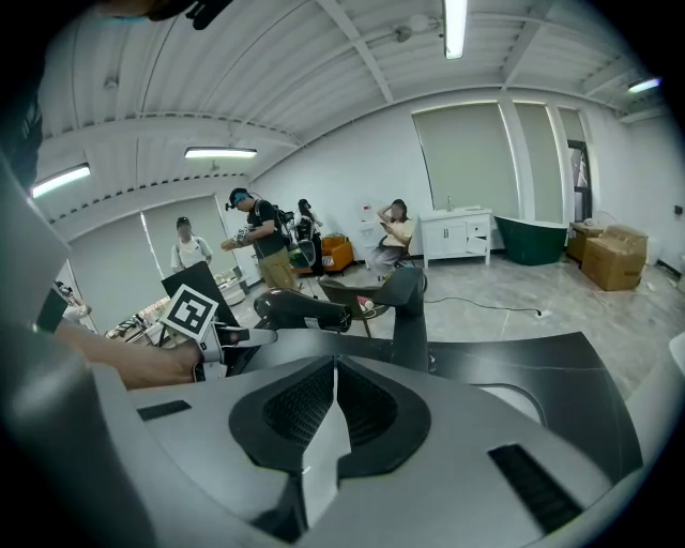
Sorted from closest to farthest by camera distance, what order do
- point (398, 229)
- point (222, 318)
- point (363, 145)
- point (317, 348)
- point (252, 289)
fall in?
1. point (317, 348)
2. point (222, 318)
3. point (398, 229)
4. point (363, 145)
5. point (252, 289)

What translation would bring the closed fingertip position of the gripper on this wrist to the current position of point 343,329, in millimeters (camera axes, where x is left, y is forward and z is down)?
(-11, 144, 36)

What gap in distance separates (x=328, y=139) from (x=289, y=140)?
2.334ft

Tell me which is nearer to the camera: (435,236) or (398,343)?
(398,343)

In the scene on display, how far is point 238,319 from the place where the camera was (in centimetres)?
231.3

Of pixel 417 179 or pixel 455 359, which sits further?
pixel 417 179

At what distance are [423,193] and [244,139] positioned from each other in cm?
312.9

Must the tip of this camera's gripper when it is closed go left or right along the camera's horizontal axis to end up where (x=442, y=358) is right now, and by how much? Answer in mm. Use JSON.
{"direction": "right", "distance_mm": 204}

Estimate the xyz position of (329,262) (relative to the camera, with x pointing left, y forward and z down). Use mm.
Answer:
(196, 2824, -191)

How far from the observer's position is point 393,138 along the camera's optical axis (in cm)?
212.5

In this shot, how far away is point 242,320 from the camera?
2257 millimetres

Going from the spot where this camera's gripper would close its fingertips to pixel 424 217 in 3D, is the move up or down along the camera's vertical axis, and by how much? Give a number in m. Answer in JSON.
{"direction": "up", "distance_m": 0.831}

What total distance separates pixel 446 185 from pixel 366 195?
1360mm

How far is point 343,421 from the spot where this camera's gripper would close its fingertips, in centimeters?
24.0

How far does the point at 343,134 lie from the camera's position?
238.1 cm

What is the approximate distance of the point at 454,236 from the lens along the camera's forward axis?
76.50 inches

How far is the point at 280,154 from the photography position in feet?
9.317

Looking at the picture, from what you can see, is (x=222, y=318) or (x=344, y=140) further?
(x=344, y=140)

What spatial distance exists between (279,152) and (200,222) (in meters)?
2.244

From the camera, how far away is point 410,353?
0.554 feet

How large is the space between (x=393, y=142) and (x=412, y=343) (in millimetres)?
3078

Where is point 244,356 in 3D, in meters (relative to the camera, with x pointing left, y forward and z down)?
(0.175, 0.252, 0.152)

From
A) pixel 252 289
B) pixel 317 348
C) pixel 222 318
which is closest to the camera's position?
pixel 317 348

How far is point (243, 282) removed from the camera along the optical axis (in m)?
3.223

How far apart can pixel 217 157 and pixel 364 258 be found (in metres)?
3.452

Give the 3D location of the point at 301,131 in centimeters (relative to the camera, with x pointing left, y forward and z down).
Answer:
(72.0, 237.7, -263.8)

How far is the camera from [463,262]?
82.69 inches
